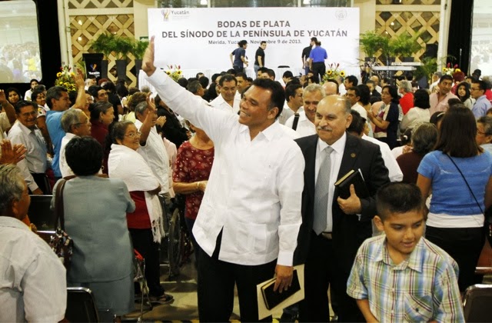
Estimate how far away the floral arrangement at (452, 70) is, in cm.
1040.2
